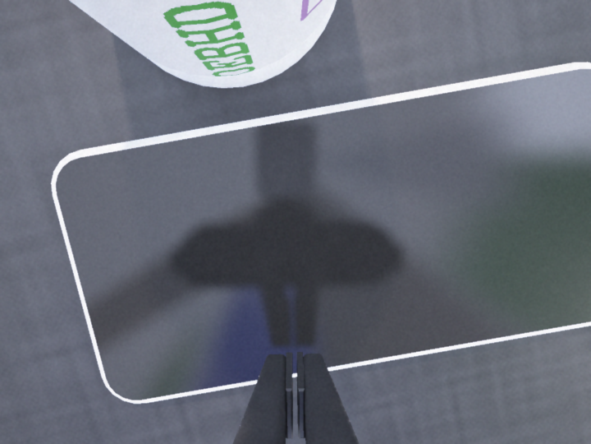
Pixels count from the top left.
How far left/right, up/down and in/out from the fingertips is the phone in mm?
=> The move that takes the tool tip to the phone, in its own frame, is 11 millimetres to the right, 34 millimetres up and 13 millimetres forward.
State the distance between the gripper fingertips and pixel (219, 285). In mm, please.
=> Distance from the fingertips to pixel (219, 285): 31 millimetres.
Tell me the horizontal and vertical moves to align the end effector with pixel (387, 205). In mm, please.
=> For the TCP to aim directly at pixel (387, 205), the required in-plane correction is 26 millimetres to the right and 42 millimetres up.
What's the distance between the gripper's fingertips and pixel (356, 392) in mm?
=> Distance from the claw tips to pixel (356, 392) is estimated at 34 millimetres.
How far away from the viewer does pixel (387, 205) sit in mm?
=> Looking through the camera, pixel (387, 205) is about 107 millimetres away.
